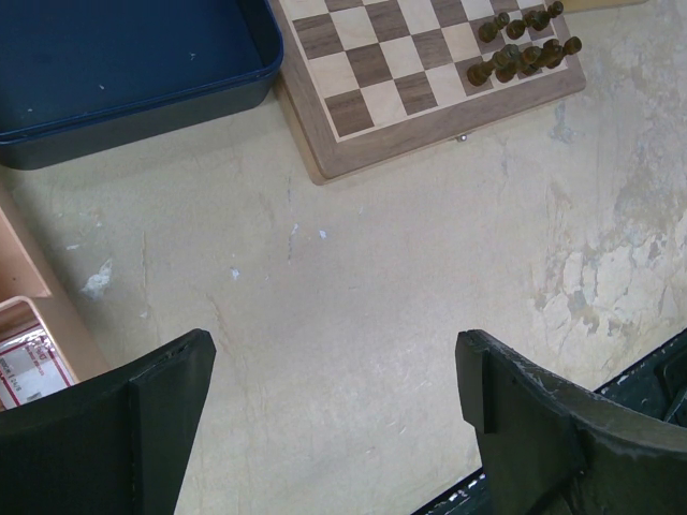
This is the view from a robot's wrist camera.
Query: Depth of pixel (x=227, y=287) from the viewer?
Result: 33 cm
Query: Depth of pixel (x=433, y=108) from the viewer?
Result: 37 cm
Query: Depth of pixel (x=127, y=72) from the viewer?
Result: 31 cm
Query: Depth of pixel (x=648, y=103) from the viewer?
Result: 50 cm
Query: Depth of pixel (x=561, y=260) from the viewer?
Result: 43 cm
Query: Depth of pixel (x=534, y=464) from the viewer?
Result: 9 cm
